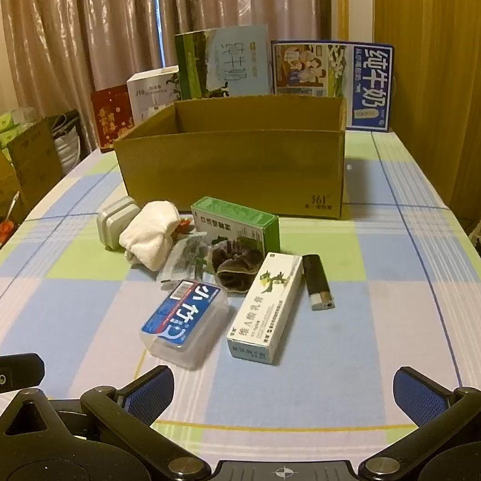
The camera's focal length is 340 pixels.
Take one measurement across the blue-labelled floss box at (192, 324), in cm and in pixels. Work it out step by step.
True size ≈ 6.7 cm
Edge pixels: (160, 303), (217, 341)
Apparent size = sqrt((217 - 160)^2 + (341 - 303)^2) = 69 px
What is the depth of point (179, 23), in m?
1.168
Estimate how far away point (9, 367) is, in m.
0.132
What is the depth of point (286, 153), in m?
0.405
